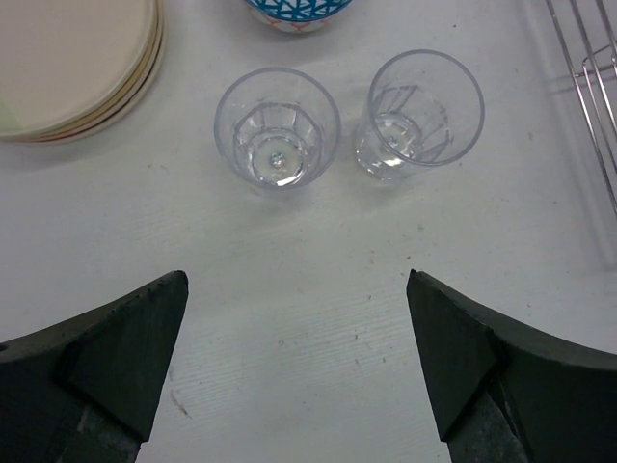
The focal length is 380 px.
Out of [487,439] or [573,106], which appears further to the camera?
[573,106]

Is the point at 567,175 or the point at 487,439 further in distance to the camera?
the point at 567,175

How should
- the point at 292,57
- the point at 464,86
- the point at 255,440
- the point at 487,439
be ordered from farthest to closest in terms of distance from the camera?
the point at 292,57
the point at 255,440
the point at 464,86
the point at 487,439

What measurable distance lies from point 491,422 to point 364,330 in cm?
24.8

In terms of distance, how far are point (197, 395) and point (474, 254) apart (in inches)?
10.87

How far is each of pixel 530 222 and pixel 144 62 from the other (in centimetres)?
37.2

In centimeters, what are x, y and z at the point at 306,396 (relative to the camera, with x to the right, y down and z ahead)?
(-0.7, 14.0, 32.3)

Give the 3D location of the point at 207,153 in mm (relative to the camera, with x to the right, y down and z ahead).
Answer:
(-94, -71, 331)

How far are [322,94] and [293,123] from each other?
75mm

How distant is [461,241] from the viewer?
0.347 metres

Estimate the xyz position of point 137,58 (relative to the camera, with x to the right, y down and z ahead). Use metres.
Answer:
(-0.140, -0.139, 0.294)

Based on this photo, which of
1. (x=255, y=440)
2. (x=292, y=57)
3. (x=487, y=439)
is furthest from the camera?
(x=292, y=57)

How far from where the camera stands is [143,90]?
319 millimetres

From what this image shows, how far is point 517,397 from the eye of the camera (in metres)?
0.077

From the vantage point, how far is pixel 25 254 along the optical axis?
0.310m

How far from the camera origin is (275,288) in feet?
1.074

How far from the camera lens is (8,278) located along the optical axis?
30.7cm

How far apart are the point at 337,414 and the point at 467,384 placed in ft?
0.843

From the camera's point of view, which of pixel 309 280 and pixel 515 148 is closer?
pixel 309 280

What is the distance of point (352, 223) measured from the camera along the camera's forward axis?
33.9 cm

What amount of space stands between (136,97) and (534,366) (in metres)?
0.343

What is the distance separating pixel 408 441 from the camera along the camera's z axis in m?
0.329

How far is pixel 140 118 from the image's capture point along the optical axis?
12.89 inches
